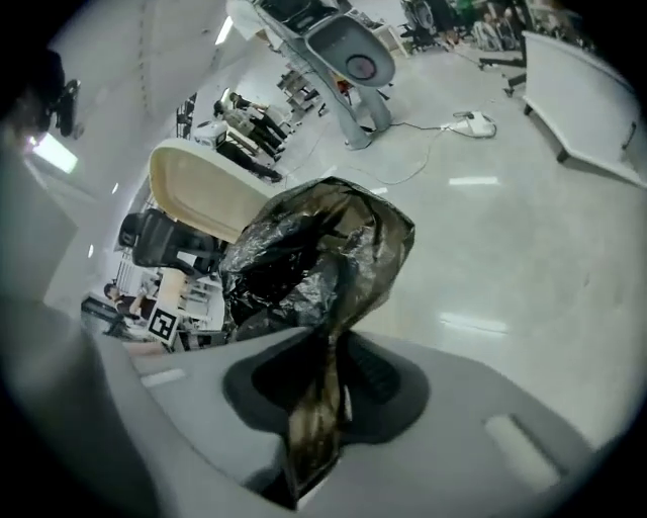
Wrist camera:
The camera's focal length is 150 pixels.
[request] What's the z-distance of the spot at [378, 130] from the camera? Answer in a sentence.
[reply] The camera sees the spot at [378, 130] at a depth of 89.8cm.
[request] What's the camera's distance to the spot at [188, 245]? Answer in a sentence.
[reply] The spot at [188, 245] has a depth from the camera of 102.4cm.
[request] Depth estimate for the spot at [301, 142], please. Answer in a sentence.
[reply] The estimated depth of the spot at [301, 142] from the camera is 210.8cm.
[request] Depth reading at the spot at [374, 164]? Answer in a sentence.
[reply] The depth of the spot at [374, 164] is 80.7cm.
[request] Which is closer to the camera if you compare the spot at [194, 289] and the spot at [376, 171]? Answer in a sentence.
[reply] Looking at the spot at [194, 289] and the spot at [376, 171], what sits nearer the lens is the spot at [376, 171].
